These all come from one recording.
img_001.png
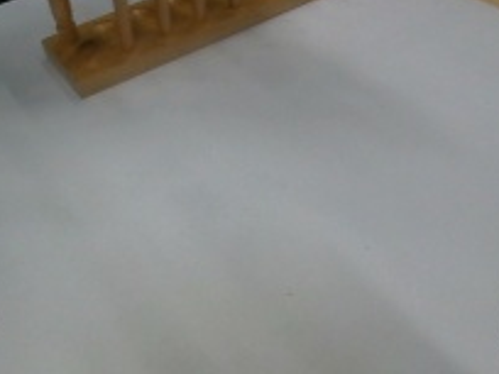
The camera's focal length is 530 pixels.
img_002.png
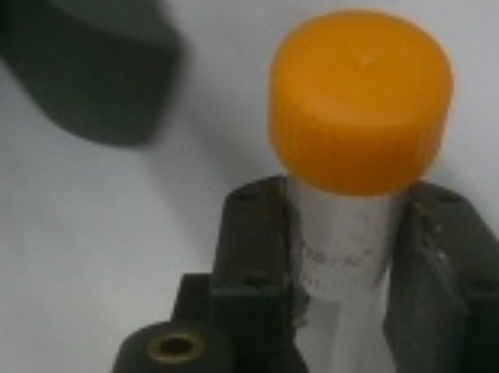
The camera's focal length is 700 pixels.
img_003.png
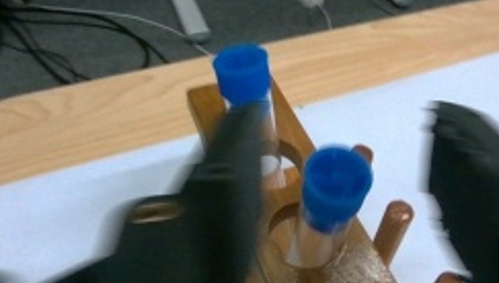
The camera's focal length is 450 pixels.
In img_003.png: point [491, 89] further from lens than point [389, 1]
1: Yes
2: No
2
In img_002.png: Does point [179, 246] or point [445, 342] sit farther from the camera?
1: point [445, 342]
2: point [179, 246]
2
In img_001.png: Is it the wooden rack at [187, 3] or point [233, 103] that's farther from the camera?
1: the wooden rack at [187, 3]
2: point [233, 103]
1
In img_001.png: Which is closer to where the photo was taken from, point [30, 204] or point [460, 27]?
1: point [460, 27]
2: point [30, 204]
2
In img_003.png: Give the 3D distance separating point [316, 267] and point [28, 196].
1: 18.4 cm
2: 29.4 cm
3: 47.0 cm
1
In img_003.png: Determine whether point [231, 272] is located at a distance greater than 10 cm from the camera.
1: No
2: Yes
1
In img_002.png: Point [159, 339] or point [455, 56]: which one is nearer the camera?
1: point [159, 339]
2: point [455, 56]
1
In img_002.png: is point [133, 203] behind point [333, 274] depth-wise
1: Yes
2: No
1
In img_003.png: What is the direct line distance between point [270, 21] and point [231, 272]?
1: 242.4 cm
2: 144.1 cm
2
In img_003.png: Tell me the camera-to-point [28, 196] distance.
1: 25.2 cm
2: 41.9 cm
1
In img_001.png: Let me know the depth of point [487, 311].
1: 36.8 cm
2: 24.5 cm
2
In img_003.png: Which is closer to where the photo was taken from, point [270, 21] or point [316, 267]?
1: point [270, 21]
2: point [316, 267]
2
